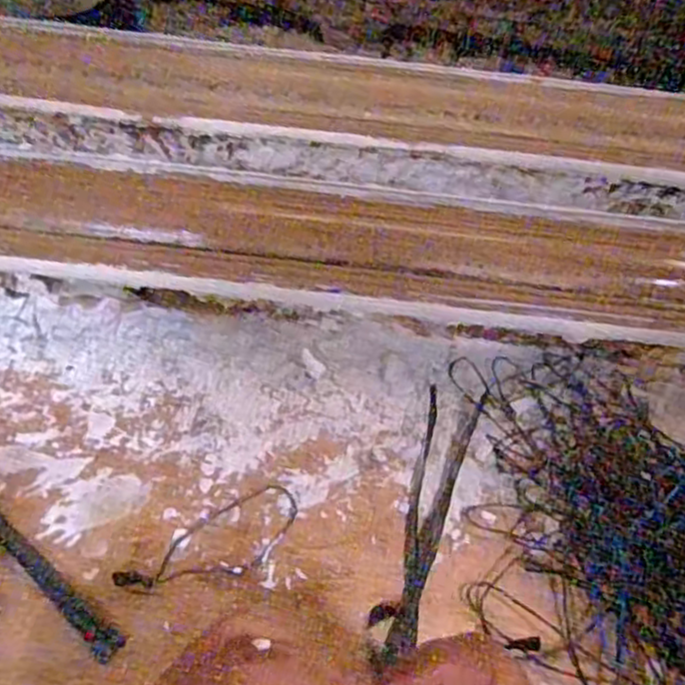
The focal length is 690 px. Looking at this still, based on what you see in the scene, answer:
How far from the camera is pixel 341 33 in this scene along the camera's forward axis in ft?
4.620

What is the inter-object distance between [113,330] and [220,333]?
0.249 feet

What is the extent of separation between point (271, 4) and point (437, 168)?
944 millimetres

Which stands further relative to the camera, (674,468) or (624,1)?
(624,1)

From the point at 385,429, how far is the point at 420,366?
5.9 centimetres

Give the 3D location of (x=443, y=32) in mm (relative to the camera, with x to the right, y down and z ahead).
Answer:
(204, -625, 1394)

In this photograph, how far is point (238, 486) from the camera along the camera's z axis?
0.418m

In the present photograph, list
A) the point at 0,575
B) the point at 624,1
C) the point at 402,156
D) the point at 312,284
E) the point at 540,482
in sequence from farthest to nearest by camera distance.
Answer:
the point at 624,1, the point at 402,156, the point at 312,284, the point at 540,482, the point at 0,575

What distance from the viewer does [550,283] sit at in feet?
1.608

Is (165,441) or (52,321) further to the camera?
(52,321)

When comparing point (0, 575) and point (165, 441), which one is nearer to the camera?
point (0, 575)

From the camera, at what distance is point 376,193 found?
55.6 cm

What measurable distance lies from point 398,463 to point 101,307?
9.69 inches

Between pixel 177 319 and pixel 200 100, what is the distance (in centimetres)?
25.4

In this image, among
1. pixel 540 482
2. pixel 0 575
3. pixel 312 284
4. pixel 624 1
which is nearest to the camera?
pixel 0 575

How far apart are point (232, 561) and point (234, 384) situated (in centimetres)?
12.4

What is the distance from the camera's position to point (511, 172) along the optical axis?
0.602 metres

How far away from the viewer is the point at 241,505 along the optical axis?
410 millimetres

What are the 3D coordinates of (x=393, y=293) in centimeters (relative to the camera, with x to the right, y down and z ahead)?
(3.6, -3.4, 47.9)

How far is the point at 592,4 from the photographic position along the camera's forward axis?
135.7 cm

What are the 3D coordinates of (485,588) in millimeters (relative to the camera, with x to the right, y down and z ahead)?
(81, 139, 390)

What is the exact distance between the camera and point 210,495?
1.355 feet

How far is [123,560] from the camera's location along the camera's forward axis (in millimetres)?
384
